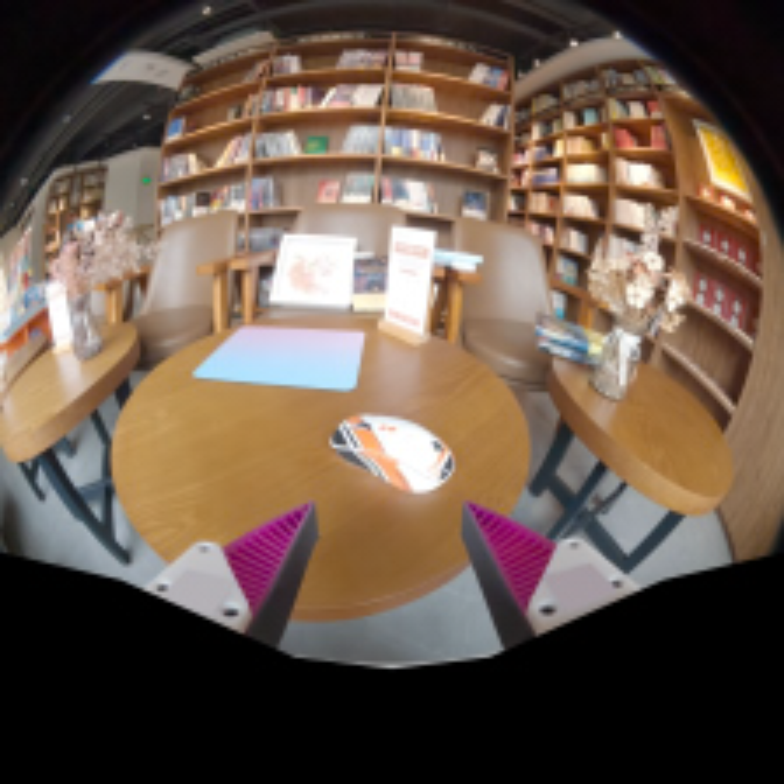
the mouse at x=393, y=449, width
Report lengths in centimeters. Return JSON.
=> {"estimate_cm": 6.6}
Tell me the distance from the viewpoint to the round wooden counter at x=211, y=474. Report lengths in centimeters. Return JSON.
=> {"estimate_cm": 25.9}
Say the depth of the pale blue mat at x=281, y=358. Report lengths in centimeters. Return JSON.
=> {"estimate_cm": 46.9}
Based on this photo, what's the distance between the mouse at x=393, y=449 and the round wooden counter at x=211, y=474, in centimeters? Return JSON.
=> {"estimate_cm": 18.5}
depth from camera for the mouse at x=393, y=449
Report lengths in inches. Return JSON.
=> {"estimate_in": 11.0}
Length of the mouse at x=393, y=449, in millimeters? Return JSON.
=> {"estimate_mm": 120}
